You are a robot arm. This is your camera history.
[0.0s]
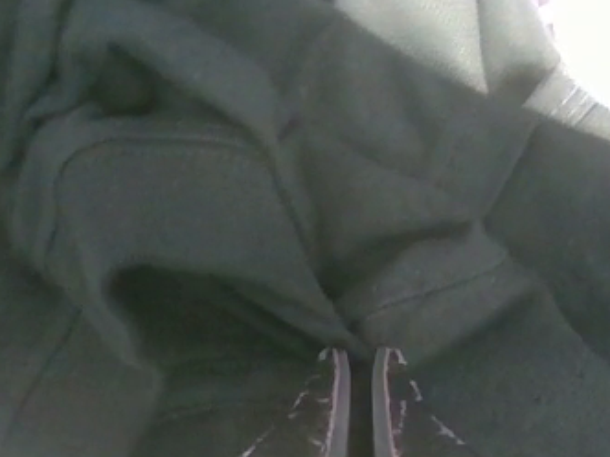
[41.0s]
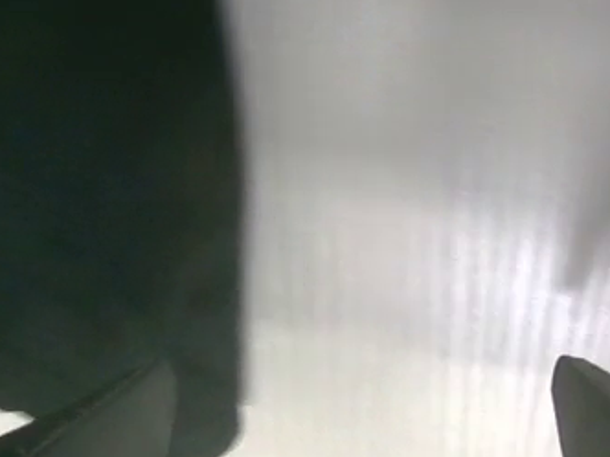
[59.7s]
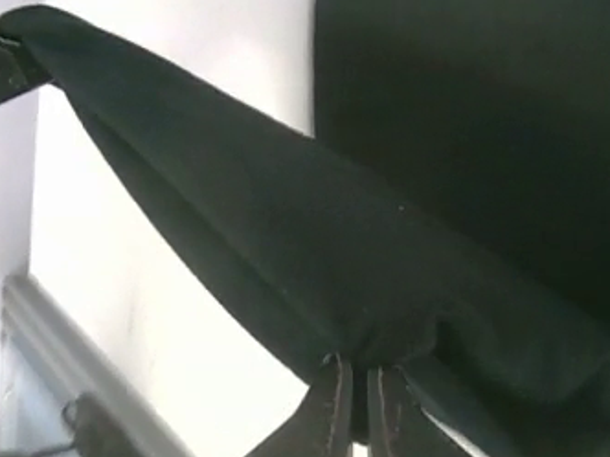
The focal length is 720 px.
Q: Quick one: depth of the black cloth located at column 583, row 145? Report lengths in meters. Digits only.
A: 0.29
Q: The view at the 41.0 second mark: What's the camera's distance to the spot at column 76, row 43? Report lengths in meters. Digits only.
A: 0.15
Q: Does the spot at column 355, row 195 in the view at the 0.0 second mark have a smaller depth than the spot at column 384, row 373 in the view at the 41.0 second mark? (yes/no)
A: yes
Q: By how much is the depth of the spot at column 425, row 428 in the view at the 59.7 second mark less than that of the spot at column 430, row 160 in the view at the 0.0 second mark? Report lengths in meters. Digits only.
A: 0.06
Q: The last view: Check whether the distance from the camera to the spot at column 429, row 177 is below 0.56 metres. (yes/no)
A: yes
